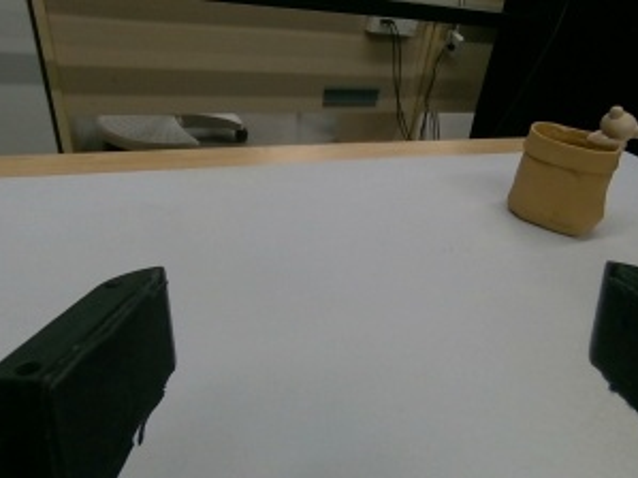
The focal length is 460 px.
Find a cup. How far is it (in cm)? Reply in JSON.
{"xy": [564, 180], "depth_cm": 38.3}
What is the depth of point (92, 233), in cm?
31.9
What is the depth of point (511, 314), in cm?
30.3
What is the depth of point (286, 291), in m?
0.293
